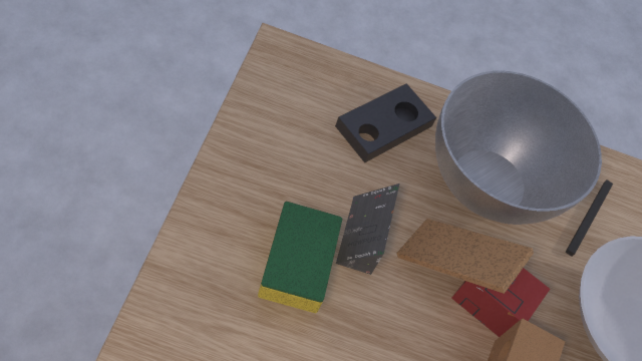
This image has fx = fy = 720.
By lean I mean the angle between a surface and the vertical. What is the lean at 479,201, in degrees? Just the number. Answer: 9
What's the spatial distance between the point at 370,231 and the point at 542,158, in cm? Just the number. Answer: 23.5
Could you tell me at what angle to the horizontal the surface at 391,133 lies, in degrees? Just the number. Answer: 1
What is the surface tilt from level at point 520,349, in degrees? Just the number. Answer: 0
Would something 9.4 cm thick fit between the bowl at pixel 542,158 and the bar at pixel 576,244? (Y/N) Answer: N
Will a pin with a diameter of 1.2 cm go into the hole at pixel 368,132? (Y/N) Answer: Y
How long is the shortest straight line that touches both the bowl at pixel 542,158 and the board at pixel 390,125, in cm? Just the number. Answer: 2.8
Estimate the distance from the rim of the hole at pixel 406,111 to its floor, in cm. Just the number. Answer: 1.2
